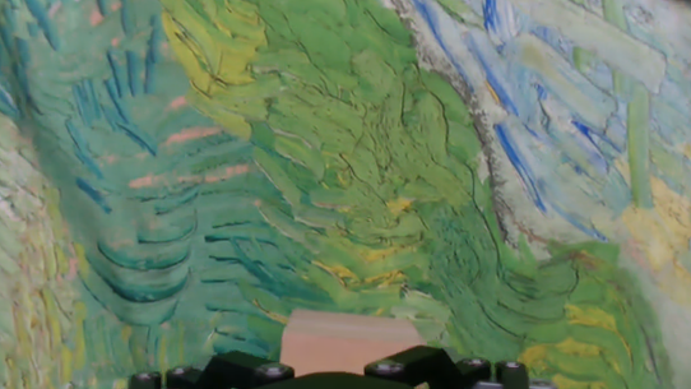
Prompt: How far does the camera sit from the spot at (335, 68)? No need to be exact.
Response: 30 centimetres

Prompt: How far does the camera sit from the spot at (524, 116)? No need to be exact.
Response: 30 centimetres

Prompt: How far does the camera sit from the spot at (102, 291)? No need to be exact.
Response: 29 centimetres

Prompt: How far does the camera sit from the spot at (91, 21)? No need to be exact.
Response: 30 centimetres

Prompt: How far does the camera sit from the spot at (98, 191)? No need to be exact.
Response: 29 centimetres

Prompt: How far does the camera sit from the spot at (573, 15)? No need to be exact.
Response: 30 centimetres

